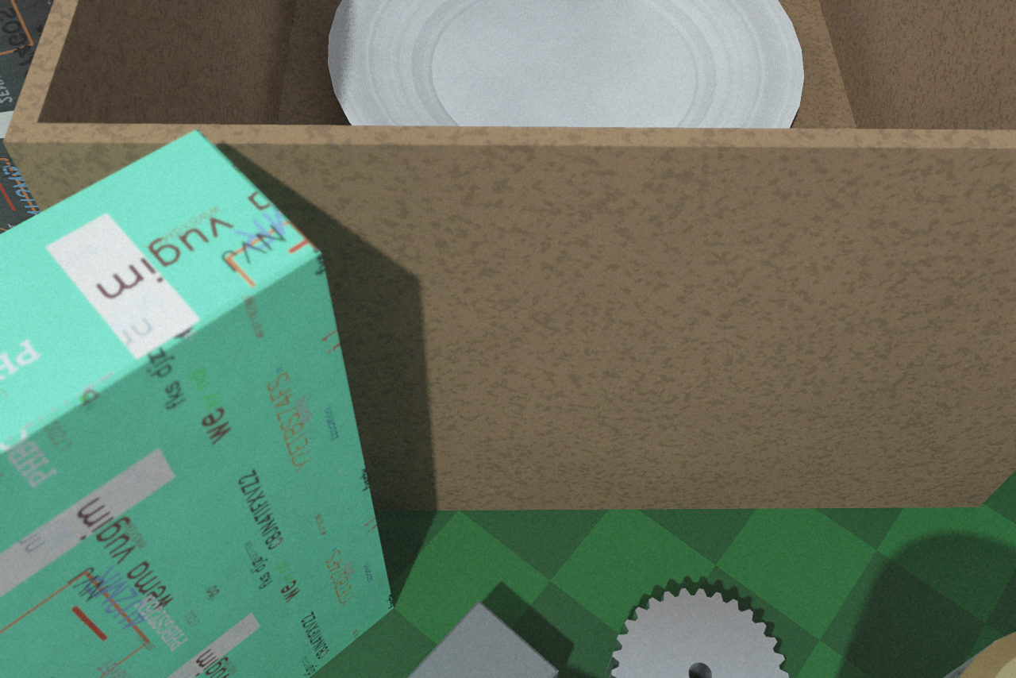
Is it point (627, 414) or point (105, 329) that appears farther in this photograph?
point (627, 414)

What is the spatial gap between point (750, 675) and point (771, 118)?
0.23 metres

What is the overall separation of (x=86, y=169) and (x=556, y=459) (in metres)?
0.16

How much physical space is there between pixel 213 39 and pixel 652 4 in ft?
0.74

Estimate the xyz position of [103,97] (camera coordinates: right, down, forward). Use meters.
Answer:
(-0.092, -0.055, 0.227)

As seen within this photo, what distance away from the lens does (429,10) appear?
0.46 metres

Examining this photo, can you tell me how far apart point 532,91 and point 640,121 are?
1.94 inches

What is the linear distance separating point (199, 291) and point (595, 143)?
0.263 ft

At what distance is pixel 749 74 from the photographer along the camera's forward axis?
1.423ft

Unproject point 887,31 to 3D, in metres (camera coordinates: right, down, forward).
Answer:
(0.152, -0.123, 0.402)

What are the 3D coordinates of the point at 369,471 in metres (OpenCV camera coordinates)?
(-0.043, 0.041, 0.308)

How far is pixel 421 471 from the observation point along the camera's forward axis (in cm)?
30.9

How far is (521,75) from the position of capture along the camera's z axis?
1.448ft

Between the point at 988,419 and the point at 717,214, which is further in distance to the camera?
the point at 988,419

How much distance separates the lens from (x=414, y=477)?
0.31m

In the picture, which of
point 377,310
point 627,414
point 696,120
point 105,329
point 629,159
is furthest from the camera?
point 696,120

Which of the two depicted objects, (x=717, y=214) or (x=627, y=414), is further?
(x=627, y=414)

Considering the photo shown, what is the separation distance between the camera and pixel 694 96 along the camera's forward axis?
437 mm

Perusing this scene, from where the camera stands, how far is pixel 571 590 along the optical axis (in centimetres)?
31.9

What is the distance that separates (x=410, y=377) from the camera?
263 millimetres

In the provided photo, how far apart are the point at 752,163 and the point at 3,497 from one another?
145 millimetres

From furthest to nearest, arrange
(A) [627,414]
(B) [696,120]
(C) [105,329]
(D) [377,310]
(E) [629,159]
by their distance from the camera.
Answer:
(B) [696,120]
(A) [627,414]
(D) [377,310]
(E) [629,159]
(C) [105,329]

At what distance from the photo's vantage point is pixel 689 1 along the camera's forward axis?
46.4cm
